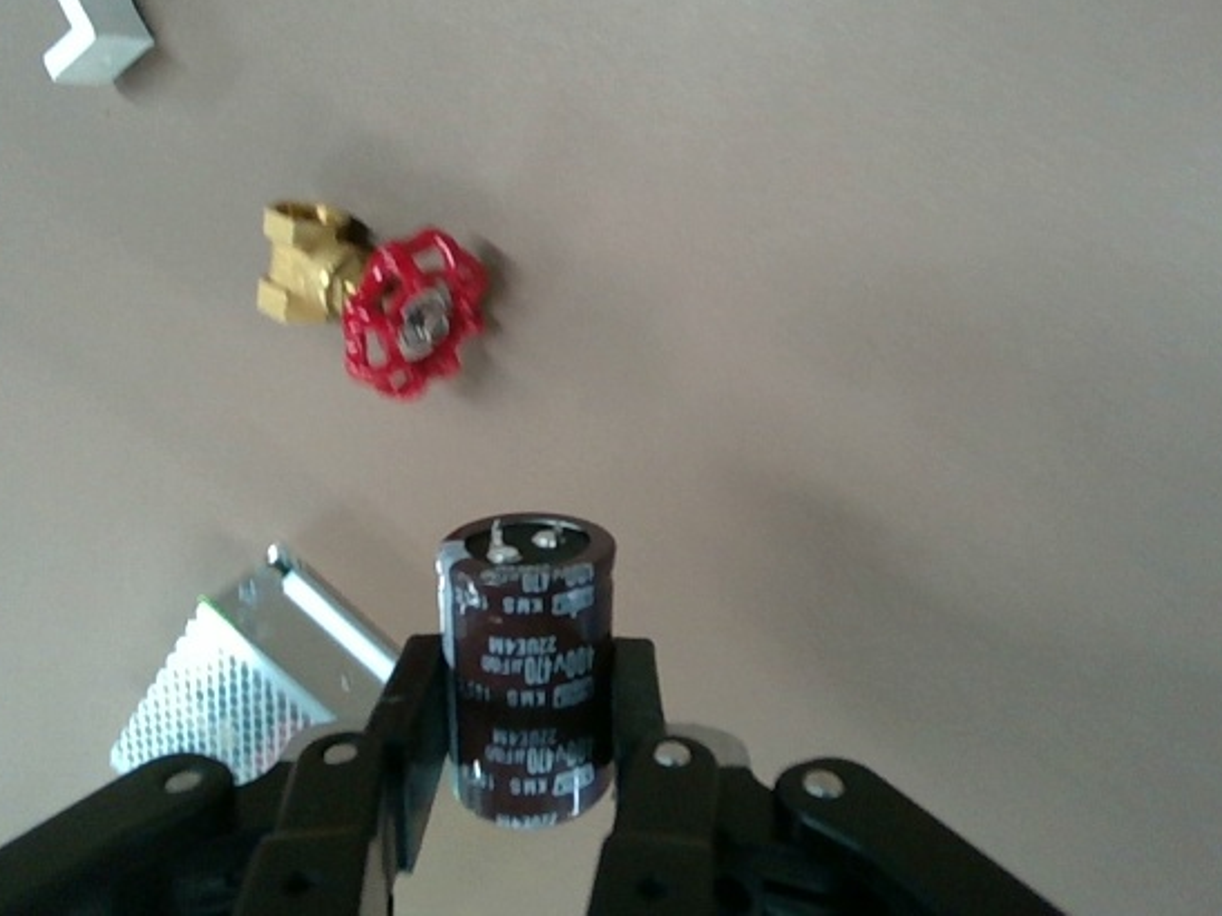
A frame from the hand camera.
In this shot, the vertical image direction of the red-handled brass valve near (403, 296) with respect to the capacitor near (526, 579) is up.
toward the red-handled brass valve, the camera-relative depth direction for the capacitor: farther
